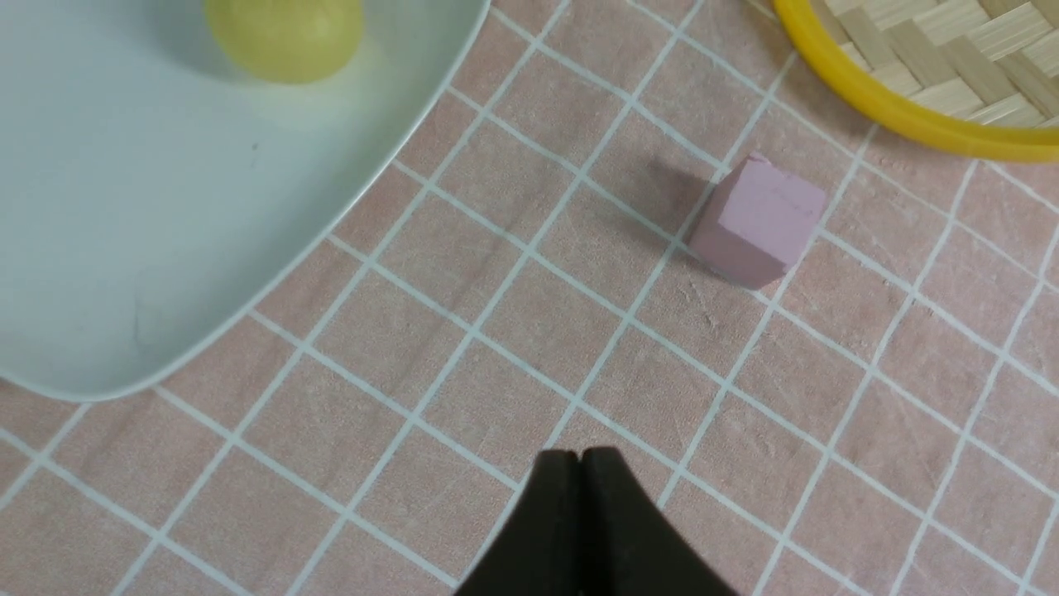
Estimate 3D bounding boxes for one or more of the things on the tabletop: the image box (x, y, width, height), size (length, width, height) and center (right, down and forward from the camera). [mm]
1. pink cube: [690, 153, 137, 136]; [38, 38, 34]; [86, -28, 296] mm

